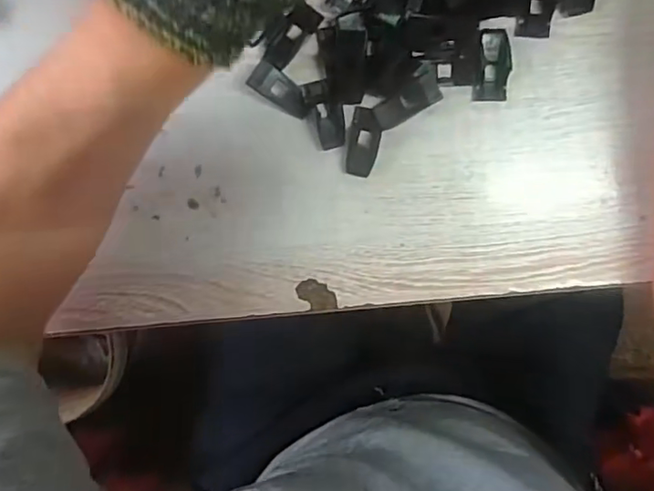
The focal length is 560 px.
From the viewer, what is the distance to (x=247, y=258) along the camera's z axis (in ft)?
1.198

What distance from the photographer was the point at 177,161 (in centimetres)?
35.7

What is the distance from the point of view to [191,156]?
35.7 centimetres

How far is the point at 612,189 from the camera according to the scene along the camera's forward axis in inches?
13.62

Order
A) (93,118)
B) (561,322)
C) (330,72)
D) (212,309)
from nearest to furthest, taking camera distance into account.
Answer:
1. (93,118)
2. (330,72)
3. (212,309)
4. (561,322)

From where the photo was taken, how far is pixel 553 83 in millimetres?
341

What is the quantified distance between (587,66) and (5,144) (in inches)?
12.59

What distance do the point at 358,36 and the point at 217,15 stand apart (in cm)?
10.7

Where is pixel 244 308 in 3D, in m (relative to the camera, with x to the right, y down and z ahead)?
(-0.053, 0.041, 0.368)

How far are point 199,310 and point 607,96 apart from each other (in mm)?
287

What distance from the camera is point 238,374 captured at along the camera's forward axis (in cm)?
57.4

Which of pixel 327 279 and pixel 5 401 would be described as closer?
pixel 5 401

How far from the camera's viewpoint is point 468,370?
0.732m

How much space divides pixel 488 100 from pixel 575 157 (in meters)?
0.064

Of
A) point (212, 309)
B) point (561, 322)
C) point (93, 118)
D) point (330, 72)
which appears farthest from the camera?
point (561, 322)

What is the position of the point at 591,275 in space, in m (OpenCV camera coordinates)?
(0.166, 0.019, 0.353)

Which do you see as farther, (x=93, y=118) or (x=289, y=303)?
(x=289, y=303)

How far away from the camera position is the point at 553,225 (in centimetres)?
35.1

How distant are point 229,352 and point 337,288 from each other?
0.257m

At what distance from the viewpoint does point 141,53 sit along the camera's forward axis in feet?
0.810

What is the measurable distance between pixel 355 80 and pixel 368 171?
5.5 cm

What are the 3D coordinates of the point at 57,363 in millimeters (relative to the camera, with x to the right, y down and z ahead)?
(-512, 224, 1076)

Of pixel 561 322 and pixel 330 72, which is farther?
pixel 561 322
